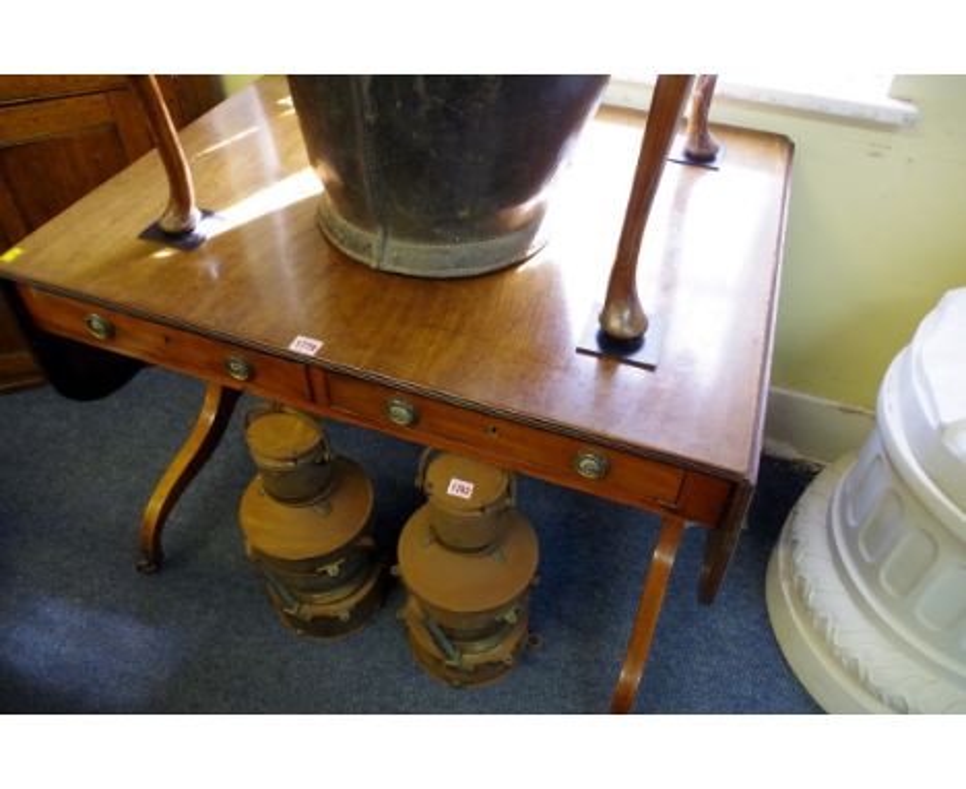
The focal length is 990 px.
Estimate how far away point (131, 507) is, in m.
1.704
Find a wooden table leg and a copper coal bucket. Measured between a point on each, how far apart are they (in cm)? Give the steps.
Wooden table leg: at (647, 614), depth: about 130.5 cm
Copper coal bucket: at (438, 166), depth: about 107.4 cm
Difference across the image: about 59.8 cm
Depth difference = 130.5 - 107.4 = 23.1 cm
Straight-line distance = sqrt(difference across the image^2 + depth difference^2) = sqrt(59.8^2 + 23.1^2) = 64.1 cm
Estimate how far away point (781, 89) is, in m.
1.417
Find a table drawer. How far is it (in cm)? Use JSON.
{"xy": [508, 443], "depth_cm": 111.6}
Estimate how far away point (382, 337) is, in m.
1.144
